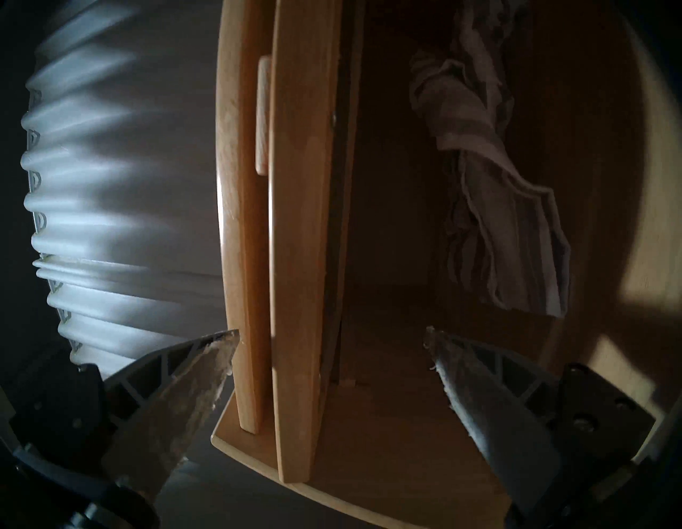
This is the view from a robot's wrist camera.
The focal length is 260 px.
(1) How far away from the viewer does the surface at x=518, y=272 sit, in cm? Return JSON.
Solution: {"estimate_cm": 16.5}
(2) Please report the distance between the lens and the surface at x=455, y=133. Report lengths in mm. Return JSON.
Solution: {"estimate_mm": 156}
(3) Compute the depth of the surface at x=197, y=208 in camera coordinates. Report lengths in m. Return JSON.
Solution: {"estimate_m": 0.969}
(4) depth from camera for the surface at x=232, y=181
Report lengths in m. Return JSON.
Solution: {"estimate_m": 0.111}
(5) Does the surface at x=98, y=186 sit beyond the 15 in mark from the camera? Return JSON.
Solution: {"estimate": true}
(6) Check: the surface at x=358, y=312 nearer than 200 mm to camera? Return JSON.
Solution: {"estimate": false}
